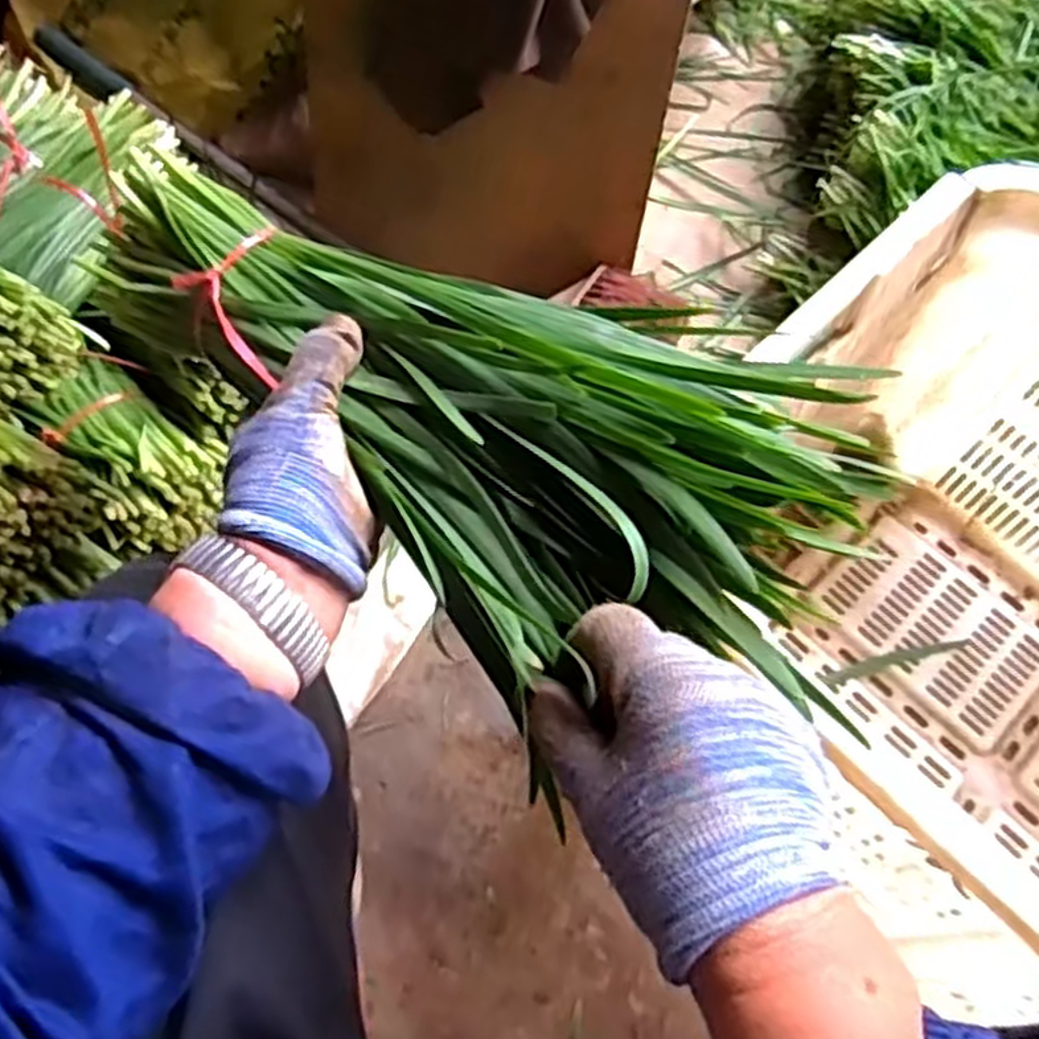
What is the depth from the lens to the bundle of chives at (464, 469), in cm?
44.3
